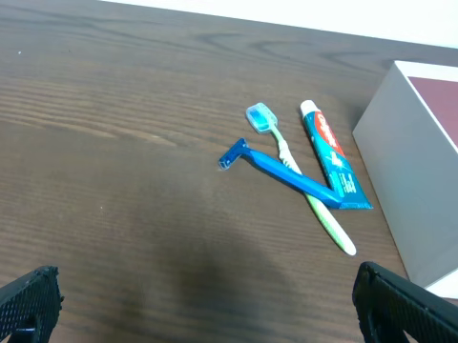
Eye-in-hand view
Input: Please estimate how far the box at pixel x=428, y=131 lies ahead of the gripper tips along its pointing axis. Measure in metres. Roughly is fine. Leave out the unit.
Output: 0.15
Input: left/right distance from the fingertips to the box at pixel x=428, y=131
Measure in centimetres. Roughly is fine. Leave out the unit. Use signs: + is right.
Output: 18
